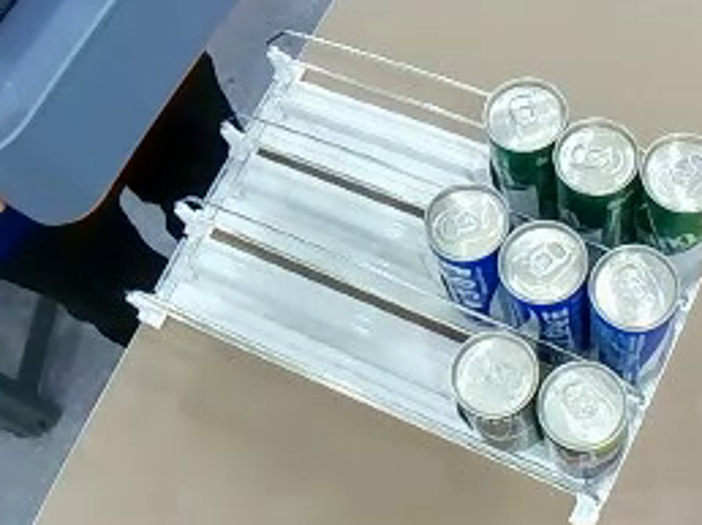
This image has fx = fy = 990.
3D distance between point (428,164) and point (526,455)	236 mm
distant one of point (428,164), point (25,458)	Point (25,458)
point (25,458)–point (599,159) distance	1451 mm
point (287,77) z-depth	798 mm
